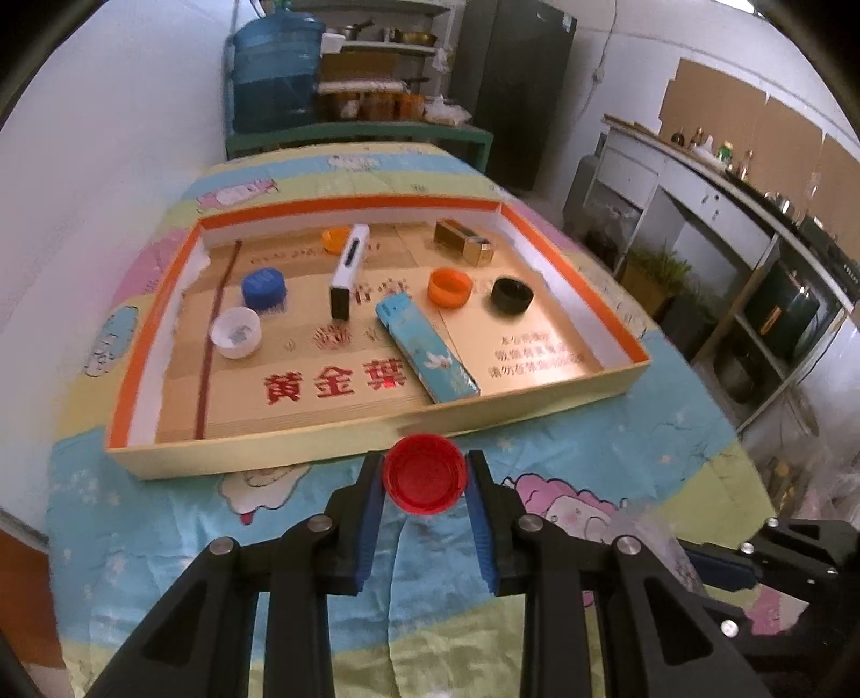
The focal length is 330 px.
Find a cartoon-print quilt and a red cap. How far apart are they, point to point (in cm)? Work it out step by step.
Cartoon-print quilt: pixel (425, 631), depth ≈ 10.1 cm
Red cap: pixel (425, 469), depth ≈ 11.9 cm
Difference in the image plane ≈ 6.6 cm
Depth difference = 11.9 - 10.1 = 1.8 cm
Straight-line distance = sqrt(difference in the image plane^2 + depth difference^2) = sqrt(6.6^2 + 1.8^2) = 6.8 cm
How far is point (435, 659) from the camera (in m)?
0.093
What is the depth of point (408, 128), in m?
0.762
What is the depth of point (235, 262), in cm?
22.6
